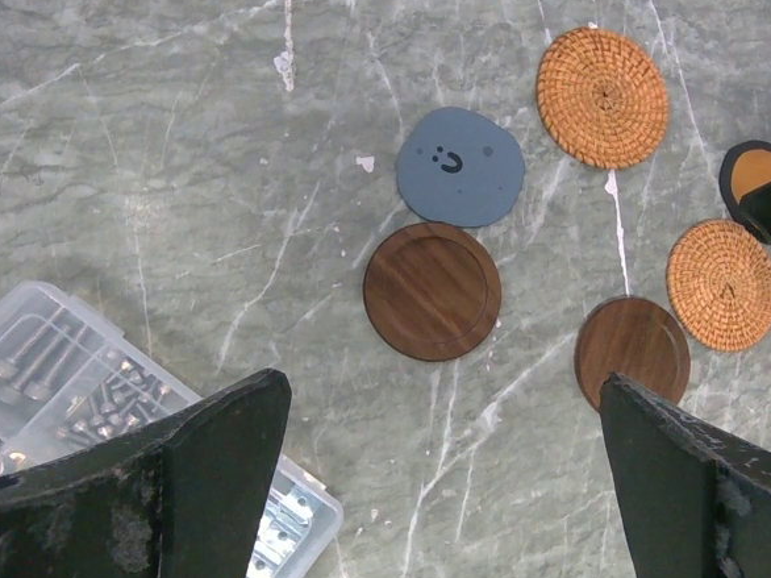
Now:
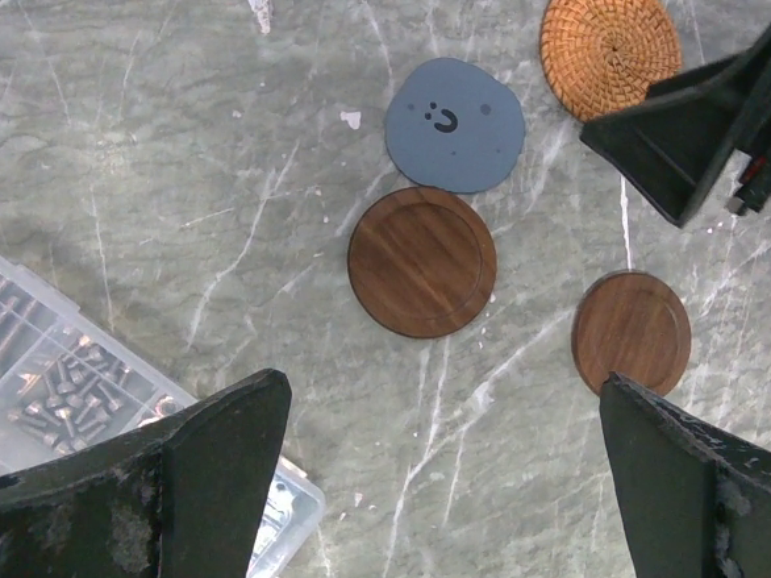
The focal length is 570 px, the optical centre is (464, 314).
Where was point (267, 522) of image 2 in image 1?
[289, 535]
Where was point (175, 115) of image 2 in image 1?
[209, 163]
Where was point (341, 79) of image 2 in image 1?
[356, 128]
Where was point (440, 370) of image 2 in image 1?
[450, 391]
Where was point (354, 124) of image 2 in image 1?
[368, 167]
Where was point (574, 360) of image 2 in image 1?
[577, 381]
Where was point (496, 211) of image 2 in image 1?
[500, 243]
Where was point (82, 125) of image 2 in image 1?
[129, 174]
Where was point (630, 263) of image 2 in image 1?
[628, 289]
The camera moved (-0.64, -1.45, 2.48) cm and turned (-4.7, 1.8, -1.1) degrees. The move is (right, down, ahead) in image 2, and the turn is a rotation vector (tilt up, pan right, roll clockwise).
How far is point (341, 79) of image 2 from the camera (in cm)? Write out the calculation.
Same point in image 1: (356, 128)
Lens distortion: small
Corrected for the turn = (356, 128) rotated by (4.7, -1.8, 1.1) degrees = (338, 71)
Shift in y = 71 - 79 = -8 px, too small to triangulate
Depth by eye: about 33.2 cm
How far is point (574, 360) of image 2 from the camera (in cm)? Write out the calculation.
Same point in image 1: (577, 381)
Lens distortion: small
Corrected for the turn = (577, 381) rotated by (4.7, -1.8, 1.1) degrees = (557, 336)
Shift in y = 336 - 360 = -24 px
Pixels from centre = 336 - 314 = 22 px
Depth = (focal length * move down - pixels from centre * move ahead) / shift = (570 * (-1.45) - 22 * 2.48) / (-24) = (-826.5 - 54.56) / (-24) = -881.06 / (-24) = 36.7 cm
